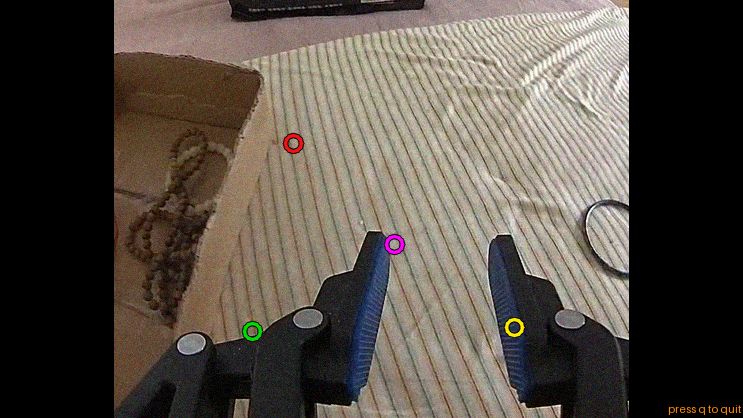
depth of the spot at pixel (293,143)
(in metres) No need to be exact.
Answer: I'd say 0.30 metres.
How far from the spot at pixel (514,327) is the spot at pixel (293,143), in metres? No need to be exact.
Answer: Estimated: 0.25 metres.
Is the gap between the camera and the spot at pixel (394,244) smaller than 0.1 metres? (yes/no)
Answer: No.
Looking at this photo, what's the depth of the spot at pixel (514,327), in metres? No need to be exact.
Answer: About 0.08 metres.
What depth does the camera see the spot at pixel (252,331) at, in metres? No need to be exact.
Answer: That's 0.22 metres.
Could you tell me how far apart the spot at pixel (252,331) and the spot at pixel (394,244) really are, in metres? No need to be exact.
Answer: ~0.11 metres
